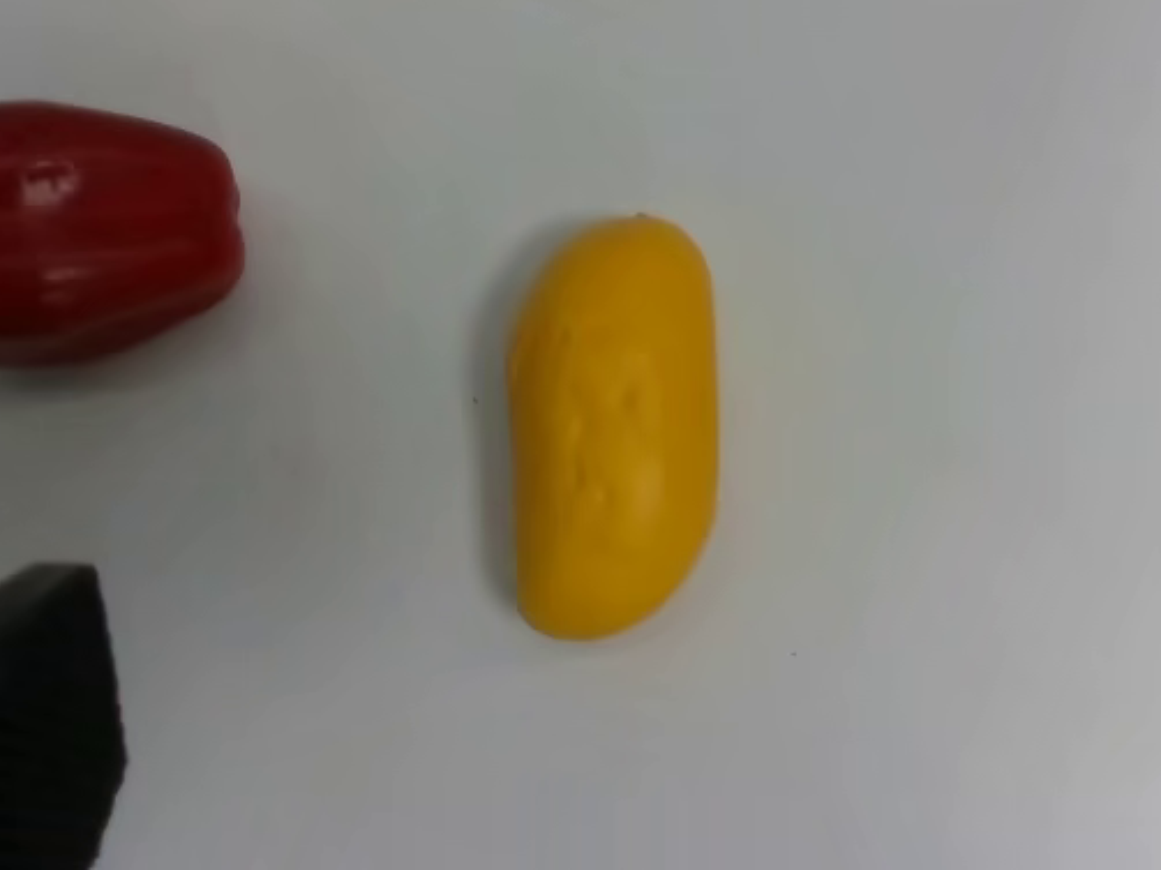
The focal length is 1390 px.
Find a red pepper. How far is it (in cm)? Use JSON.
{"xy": [81, 229], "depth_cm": 36.0}
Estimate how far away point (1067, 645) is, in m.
0.39
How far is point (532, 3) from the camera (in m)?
0.44
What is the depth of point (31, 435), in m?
0.41
